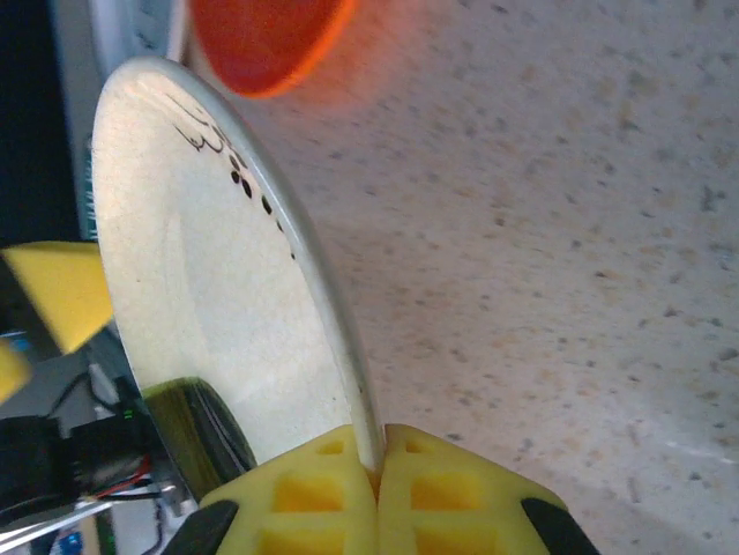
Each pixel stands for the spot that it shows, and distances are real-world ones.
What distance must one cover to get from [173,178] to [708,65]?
0.439 ft

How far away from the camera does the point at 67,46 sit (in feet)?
1.716

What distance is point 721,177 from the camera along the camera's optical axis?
0.086 meters

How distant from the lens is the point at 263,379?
0.457 ft

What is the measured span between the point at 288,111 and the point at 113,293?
10.3 cm

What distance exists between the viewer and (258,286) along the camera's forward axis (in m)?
0.125

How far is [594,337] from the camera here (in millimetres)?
109

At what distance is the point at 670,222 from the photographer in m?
0.094

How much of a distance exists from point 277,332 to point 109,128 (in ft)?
0.253

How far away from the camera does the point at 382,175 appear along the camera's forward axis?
0.513 ft

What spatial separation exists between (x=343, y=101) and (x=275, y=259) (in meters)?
0.082

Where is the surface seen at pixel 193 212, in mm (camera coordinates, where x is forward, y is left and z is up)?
(138, 54, 21)

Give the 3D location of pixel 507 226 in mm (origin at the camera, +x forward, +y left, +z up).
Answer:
(123, -37, 15)

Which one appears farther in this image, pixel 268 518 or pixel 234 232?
pixel 234 232

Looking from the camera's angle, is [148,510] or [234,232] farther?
[148,510]

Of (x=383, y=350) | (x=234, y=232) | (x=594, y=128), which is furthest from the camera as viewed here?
(x=383, y=350)

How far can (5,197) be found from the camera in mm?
602

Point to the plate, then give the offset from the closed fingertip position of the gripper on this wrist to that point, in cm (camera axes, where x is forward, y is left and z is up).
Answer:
[195, 254], offset (5.4, 5.9, 4.3)
